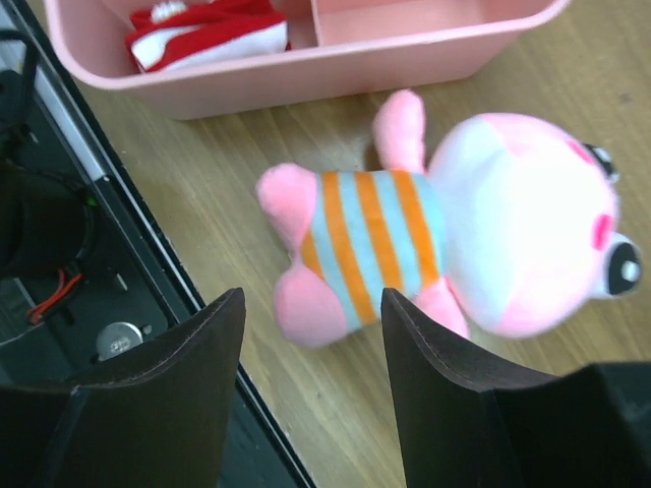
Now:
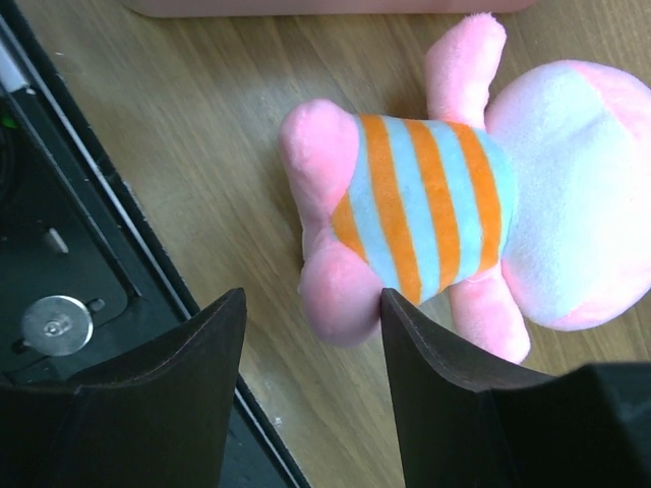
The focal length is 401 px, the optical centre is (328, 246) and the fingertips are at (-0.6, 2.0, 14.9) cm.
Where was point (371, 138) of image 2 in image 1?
[326, 187]
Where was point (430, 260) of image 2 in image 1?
[374, 275]
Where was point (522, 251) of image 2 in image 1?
[455, 265]
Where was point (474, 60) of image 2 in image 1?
[403, 123]
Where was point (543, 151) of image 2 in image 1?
[458, 184]
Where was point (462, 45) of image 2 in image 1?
[391, 114]
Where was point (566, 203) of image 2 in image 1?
[475, 221]
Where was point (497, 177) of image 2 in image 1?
[425, 207]
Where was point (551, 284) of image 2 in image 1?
[480, 290]
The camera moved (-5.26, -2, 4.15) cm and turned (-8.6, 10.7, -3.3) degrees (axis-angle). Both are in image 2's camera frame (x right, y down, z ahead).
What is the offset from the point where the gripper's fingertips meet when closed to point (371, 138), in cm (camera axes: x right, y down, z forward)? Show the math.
Match in image 1: (326, 187)
Lens distortion: small
Without the rotation = (326, 187) rotated by (8.6, -10.7, 3.3) degrees = (254, 120)
Disparity in x = 254 − 371 = -117 px
Pixels from centre = 254 − 328 = -74 px
Depth = (focal length × move right − pixels from centre × move ahead) / disparity = (401 × (-5.26) − (-74) × 4.15) / (-117) = (-2109.26 − (-307.1)) / (-117) = -1802.16 / (-117) = 15.4 cm
Right of the camera = (x − centre x) × depth / focal length = (371 − 328) × 15.4 / 401 = 1.7 cm
Down from the camera = (y − centre y) × depth / focal length = (138 − 246) × 15.4 / 401 = -4.1 cm
From the fingertips = (right, down, depth) − fingertips = (1.7, -4.1, 15.4) − (-0.6, 2.0, 14.9) = (2.3, -6.1, 0.5) cm
Between the fingers? no
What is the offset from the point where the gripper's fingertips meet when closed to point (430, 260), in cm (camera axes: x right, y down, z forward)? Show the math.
Match in image 1: (374, 275)
Lens distortion: small
Without the rotation = (374, 275) rotated by (8.6, -10.7, 3.3) degrees = (299, 215)
Disparity in x = 299 − 430 = -131 px
Pixels from centre = 299 − 328 = -29 px
Depth = (focal length × move right − pixels from centre × move ahead) / disparity = (401 × (-5.26) − (-29) × 4.15) / (-131) = (-2109.26 − (-120.35)) / (-131) = -1988.91 / (-131) = 15.2 cm
Right of the camera = (x − centre x) × depth / focal length = (430 − 328) × 15.2 / 401 = 3.9 cm
Down from the camera = (y − centre y) × depth / focal length = (260 − 246) × 15.2 / 401 = 0.5 cm
From the fingertips = (right, down, depth) − fingertips = (3.9, 0.5, 15.2) − (-0.6, 2.0, 14.9) = (4.5, -1.5, 0.3) cm
Between the fingers? maybe
